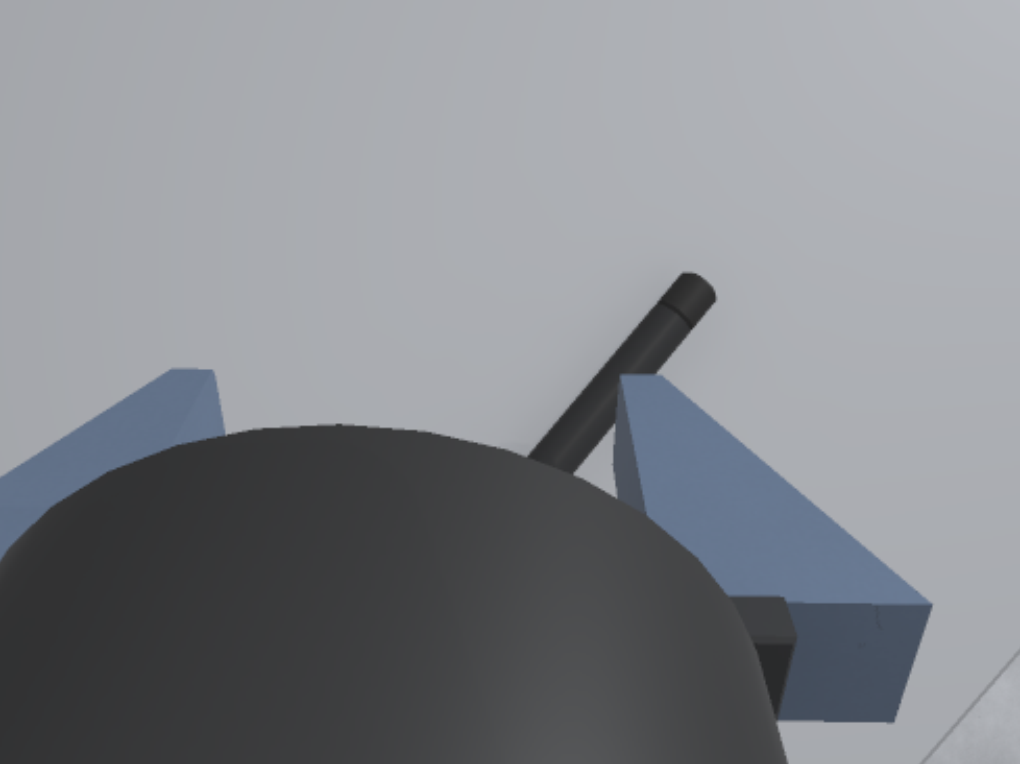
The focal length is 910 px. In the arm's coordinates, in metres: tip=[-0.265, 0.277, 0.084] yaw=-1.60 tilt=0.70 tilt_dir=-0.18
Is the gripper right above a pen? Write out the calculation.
Pen: at (633, 360)
Going straight down, the gripper lands at: (411, 424)
Offset right in the image: about 0.044 m
Offset up in the image: about 0.013 m
Image right, in the arm's axes = (cos(yaw), sin(yaw)) = (cos(-1.60), sin(-1.60)) = (-0.029, -1.000)
Image up, in the arm's axes = (-sin(yaw), cos(yaw)) = (1.000, -0.029)
Move = offset right * image right + offset up * image up = 0.044 * (-0.029, -1.000) + 0.013 * (1.000, -0.029) = (0.012, -0.044) m
Target = tip + move = (-0.265, 0.277) + (0.012, -0.044) = (-0.253, 0.233) m
Distance to move = sqrt(0.012^2 + (-0.044)^2) = 0.046 m
Lined up (within 0.02 m)? 0.046 >= 0.02, so no
